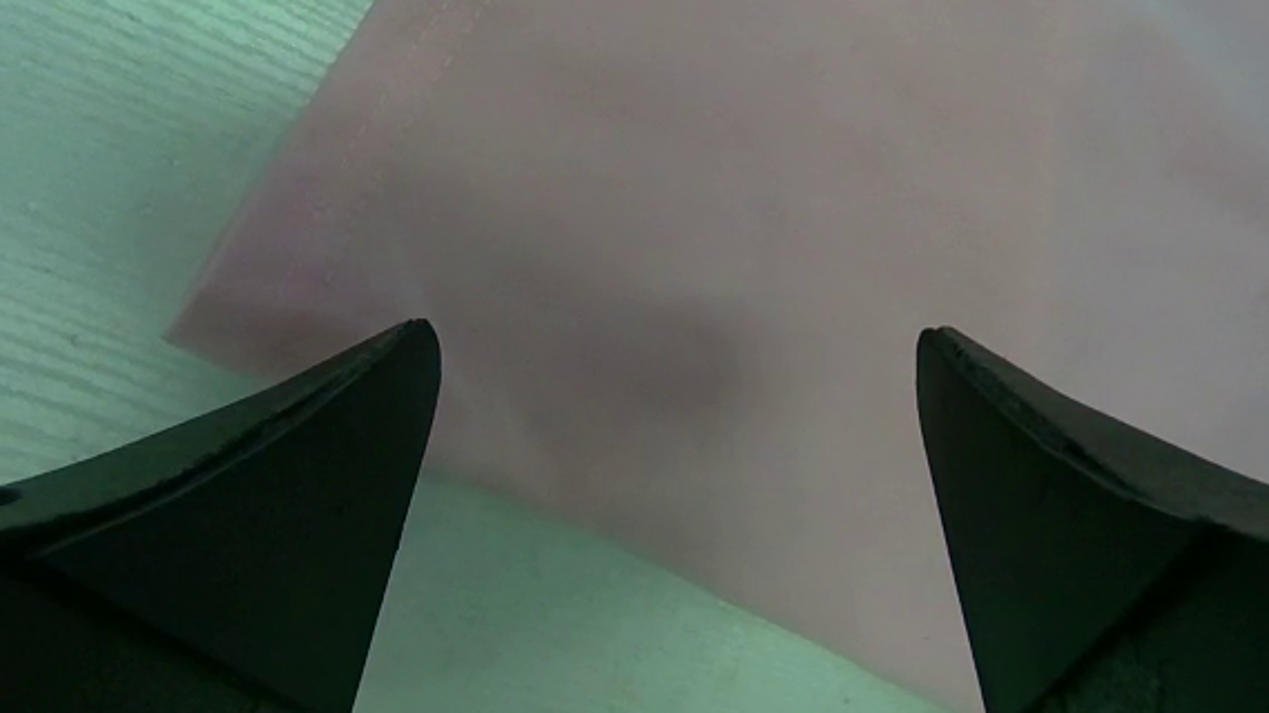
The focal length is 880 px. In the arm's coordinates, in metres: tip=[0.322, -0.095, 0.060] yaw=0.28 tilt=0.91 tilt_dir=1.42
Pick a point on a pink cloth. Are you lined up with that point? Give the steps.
Pink cloth: at (826, 27)
Where the gripper would land if lowered vertically: (591, 304)
Error right in the image ≈ 0.057 m
Error up in the image ≈ 0.063 m
Image right, in the arm's axes = (cos(yaw), sin(yaw)) = (cos(0.28), sin(0.28)) = (0.961, 0.276)
Image up, in the arm's axes = (-sin(yaw), cos(yaw)) = (-0.276, 0.961)
Move = error right · image right + error up · image up = 0.057 · (0.961, 0.276) + 0.063 · (-0.276, 0.961) = (0.037, 0.076) m
Target = tip + move = (0.322, -0.095) + (0.037, 0.076) = (0.359, -0.019) m
Distance to move = √(0.037² + 0.076²) = 0.085 m
Lined up (within 0.02 m)? 0.085 ≥ 0.02, so no
